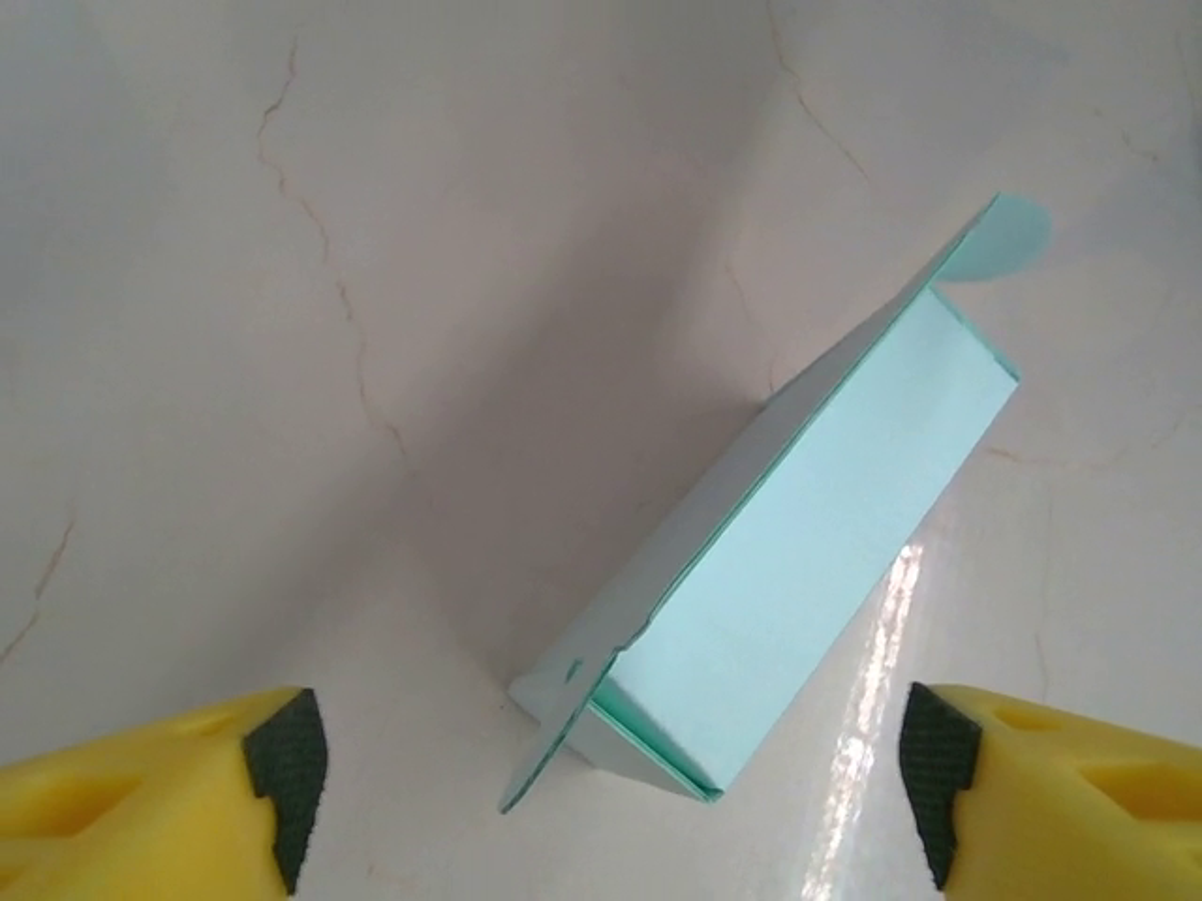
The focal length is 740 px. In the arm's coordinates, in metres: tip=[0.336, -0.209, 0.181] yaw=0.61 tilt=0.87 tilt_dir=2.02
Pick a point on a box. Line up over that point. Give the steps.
Box: at (806, 543)
Spot straight below the gripper: (527, 750)
Offset right in the image ≈ 0.058 m
Offset up in the image ≈ 0.043 m
Image right, in the arm's axes = (cos(yaw), sin(yaw)) = (cos(0.61), sin(0.61)) = (0.820, 0.573)
Image up, in the arm's axes = (-sin(yaw), cos(yaw)) = (-0.573, 0.820)
Move = offset right * image right + offset up * image up = 0.058 * (0.820, 0.573) + 0.043 * (-0.573, 0.820) = (0.023, 0.068) m
Target = tip + move = (0.336, -0.209) + (0.023, 0.068) = (0.359, -0.141) m
Length of the move = sqrt(0.023^2 + 0.068^2) = 0.072 m
Already lined up (within 0.02 m)? 0.072 >= 0.02, so no
